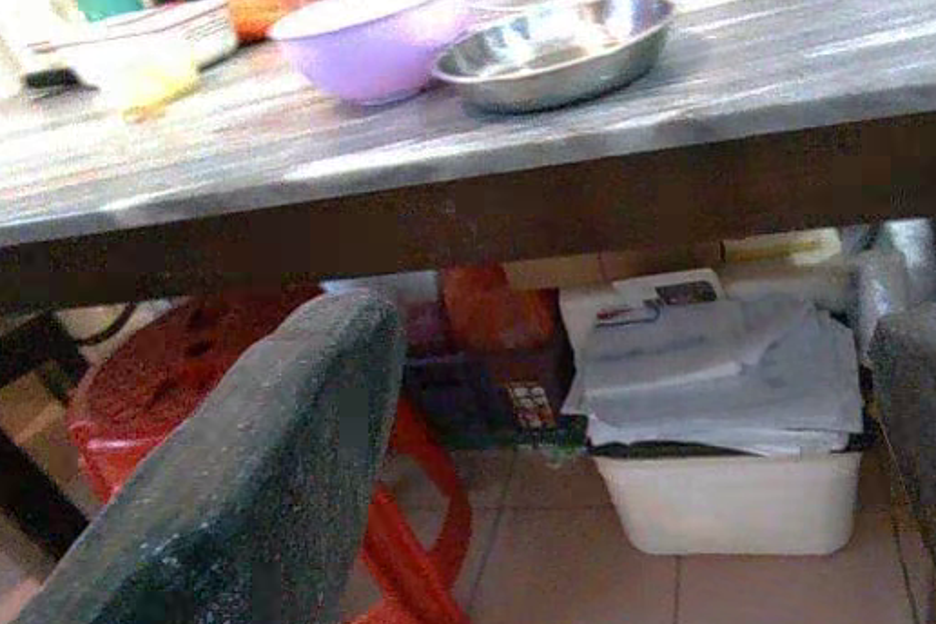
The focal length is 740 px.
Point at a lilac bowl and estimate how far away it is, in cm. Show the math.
Pixel: (367, 46)
Endpoints: (294, 66), (466, 20)
Apparent size = √((466 - 294)² + (66 - 20)²) = 178 px
Actual size ≈ 11.8 cm
Depth = focal length · actual size / apparent size = 740 · 11.8 / 178 = 49.1 cm
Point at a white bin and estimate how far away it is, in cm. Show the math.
Pixel: (735, 505)
Endpoints: (616, 508), (854, 503)
Apparent size = √((854 - 616)² + (508 - 503)²) = 238 px
Actual size ≈ 28.9 cm
Depth = focal length · actual size / apparent size = 740 · 28.9 / 238 = 89.9 cm
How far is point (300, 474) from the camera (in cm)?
6.9
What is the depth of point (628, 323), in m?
0.98
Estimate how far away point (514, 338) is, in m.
1.14
